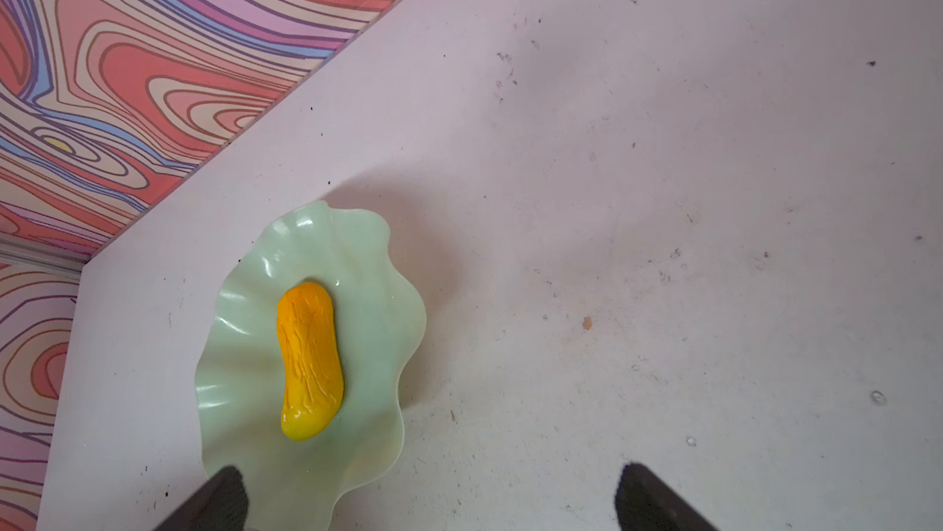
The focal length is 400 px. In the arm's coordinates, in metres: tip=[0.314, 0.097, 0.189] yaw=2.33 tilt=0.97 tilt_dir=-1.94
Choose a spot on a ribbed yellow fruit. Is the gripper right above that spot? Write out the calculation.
Ribbed yellow fruit: pixel (308, 341)
Spot straight below the gripper: (585, 448)
Error right in the picture: about -0.201 m
Error up in the picture: about 0.073 m
Picture right, in the arm's axes = (cos(yaw), sin(yaw)) = (cos(2.33), sin(2.33)) = (-0.688, 0.725)
Picture up, in the arm's axes = (-sin(yaw), cos(yaw)) = (-0.725, -0.688)
Move = error right * picture right + error up * picture up = -0.201 * (-0.688, 0.725) + 0.073 * (-0.725, -0.688) = (0.085, -0.196) m
Goal = tip + move = (0.314, 0.097) + (0.085, -0.196) = (0.399, -0.099) m
Distance to move = sqrt(0.085^2 + (-0.196)^2) = 0.214 m
Lined up (within 0.02 m)? 0.214 >= 0.02, so no
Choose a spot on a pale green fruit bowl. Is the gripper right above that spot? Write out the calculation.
Pale green fruit bowl: pixel (324, 245)
Spot straight below the gripper: (585, 448)
Error right in the picture: about -0.198 m
Error up in the picture: about 0.155 m
Picture right, in the arm's axes = (cos(yaw), sin(yaw)) = (cos(2.33), sin(2.33)) = (-0.688, 0.725)
Picture up, in the arm's axes = (-sin(yaw), cos(yaw)) = (-0.725, -0.688)
Move = error right * picture right + error up * picture up = -0.198 * (-0.688, 0.725) + 0.155 * (-0.725, -0.688) = (0.024, -0.250) m
Goal = tip + move = (0.314, 0.097) + (0.024, -0.250) = (0.338, -0.153) m
Distance to move = sqrt(0.024^2 + (-0.250)^2) = 0.251 m
Lined up (within 0.02 m)? 0.251 >= 0.02, so no
